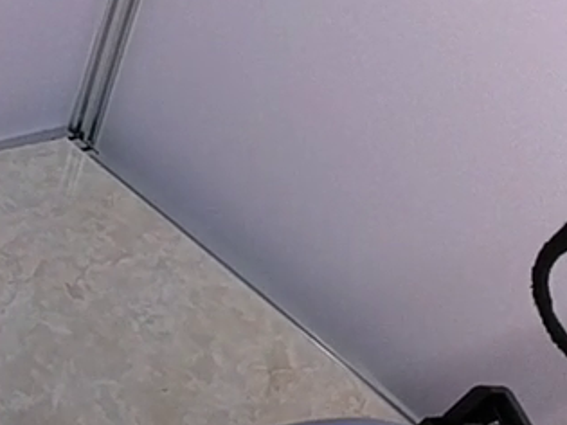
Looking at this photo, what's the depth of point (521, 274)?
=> 0.597 meters
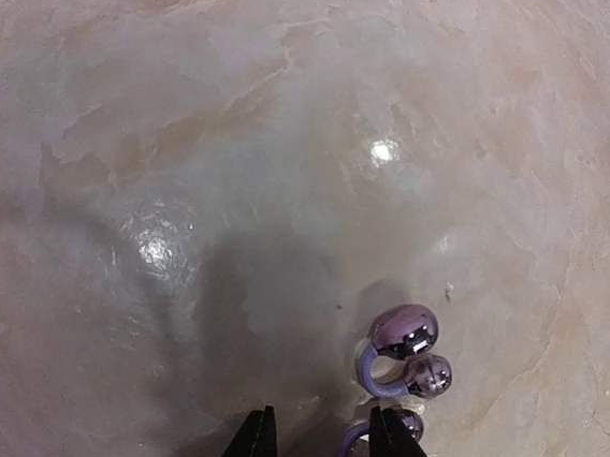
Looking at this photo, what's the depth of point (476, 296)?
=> 0.118 meters
